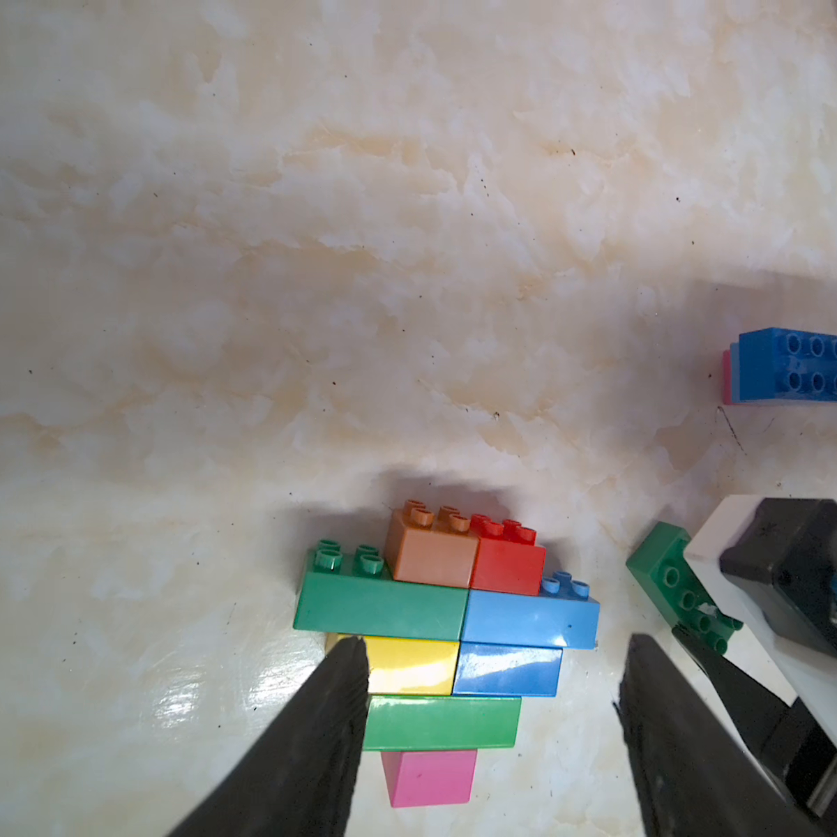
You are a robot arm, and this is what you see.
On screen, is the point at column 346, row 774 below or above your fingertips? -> below
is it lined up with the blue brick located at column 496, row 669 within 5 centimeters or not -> no
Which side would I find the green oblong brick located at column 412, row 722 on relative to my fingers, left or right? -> left
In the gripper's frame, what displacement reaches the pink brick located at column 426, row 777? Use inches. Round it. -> left: 1 inch, down: 4 inches, forward: 1 inch
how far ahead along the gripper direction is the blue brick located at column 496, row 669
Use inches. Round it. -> about 2 inches
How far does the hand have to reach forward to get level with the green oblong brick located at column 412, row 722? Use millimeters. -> about 43 millimeters
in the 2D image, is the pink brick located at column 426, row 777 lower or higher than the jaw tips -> lower
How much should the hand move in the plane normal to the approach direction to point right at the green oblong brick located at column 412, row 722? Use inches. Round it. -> left: 1 inch and down: 4 inches
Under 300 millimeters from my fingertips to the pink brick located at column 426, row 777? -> yes
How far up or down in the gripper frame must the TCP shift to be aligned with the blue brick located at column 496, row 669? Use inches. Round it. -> down: 3 inches
